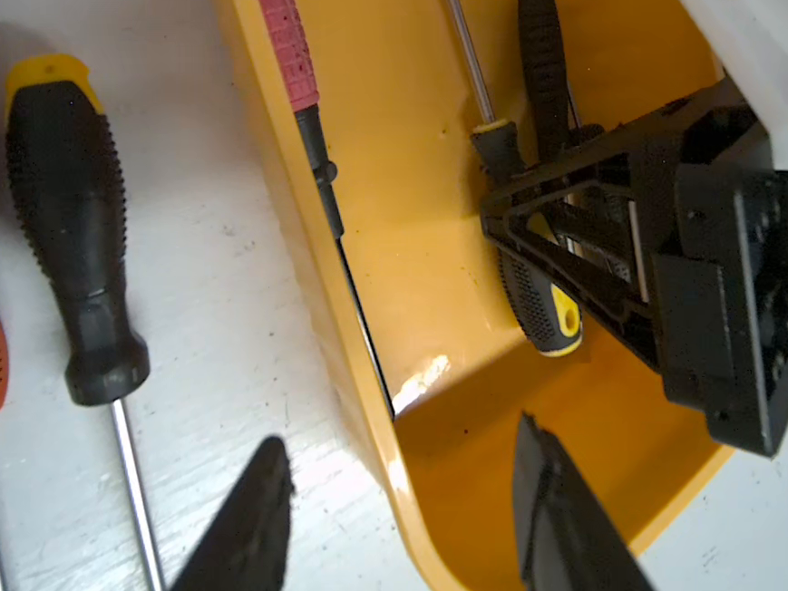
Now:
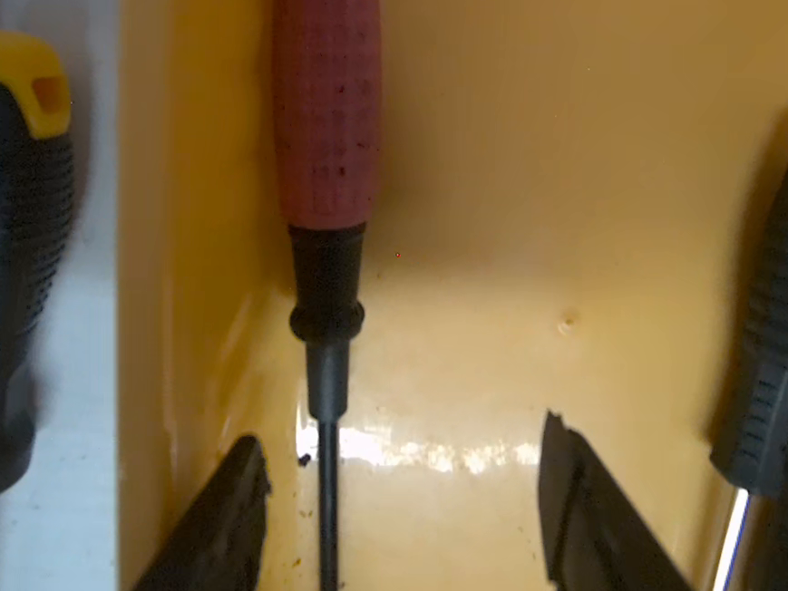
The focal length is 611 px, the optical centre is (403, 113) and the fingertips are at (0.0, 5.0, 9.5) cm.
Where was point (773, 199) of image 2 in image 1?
[517, 23]
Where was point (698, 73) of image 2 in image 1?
out of view
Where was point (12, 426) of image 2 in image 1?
[134, 334]
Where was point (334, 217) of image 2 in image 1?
[303, 100]
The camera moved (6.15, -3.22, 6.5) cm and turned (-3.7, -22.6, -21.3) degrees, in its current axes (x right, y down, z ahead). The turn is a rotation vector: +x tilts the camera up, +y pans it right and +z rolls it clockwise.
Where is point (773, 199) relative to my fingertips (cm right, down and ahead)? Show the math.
Match in image 1: (517, 23)
Lens distortion: small, but non-square pixels can throw off triangulation
Depth by eye ~ 14.7 cm
Right of the camera ~ 8.9 cm
Down from the camera ~ 1.9 cm
From the fingertips = (right, down, depth) - fingertips = (8.9, 1.9, 14.7) - (0.0, 5.0, 9.5) = (8.9, -3.1, 5.2) cm
Would closing now pinch that exact spot? no
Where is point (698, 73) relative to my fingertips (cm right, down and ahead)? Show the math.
Match in image 1: out of view, so can't triangulate
Depth by eye ~ 14.2 cm
Right of the camera = (x - centre x) * depth / focal length = (698 - 403) * 14.2 / 611 = 6.9 cm
Down from the camera = (y - centre y) * depth / focal length = (73 - 113) * 14.2 / 611 = -0.9 cm
From the fingertips = (right, down, depth) - fingertips = (6.9, -0.9, 14.2) - (0.0, 5.0, 9.5) = (6.9, -5.9, 4.7) cm
Would closing now pinch that exact spot? no
